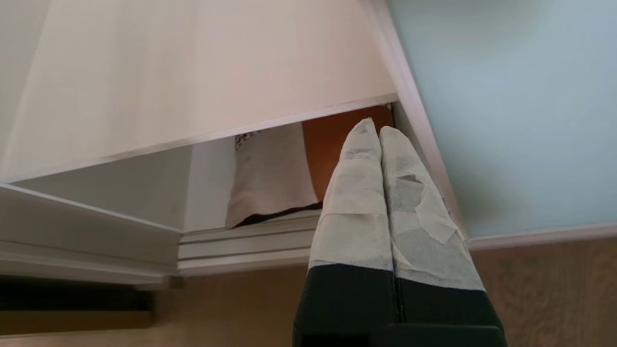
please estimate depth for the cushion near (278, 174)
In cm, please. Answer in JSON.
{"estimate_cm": 86.9}
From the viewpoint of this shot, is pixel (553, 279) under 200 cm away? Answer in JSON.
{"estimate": true}
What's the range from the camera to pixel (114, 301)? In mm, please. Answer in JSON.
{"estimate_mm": 1061}
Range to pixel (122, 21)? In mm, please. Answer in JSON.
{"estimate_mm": 692}
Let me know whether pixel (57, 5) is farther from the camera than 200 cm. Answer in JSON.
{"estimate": false}
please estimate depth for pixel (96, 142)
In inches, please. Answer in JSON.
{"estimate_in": 24.2}
